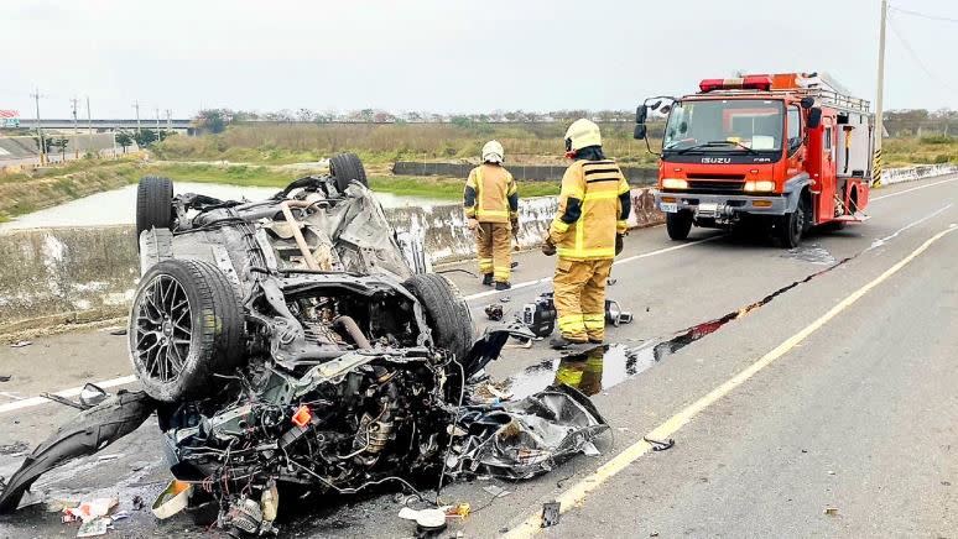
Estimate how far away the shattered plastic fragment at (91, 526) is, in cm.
369.6
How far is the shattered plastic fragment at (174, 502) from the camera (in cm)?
383.8
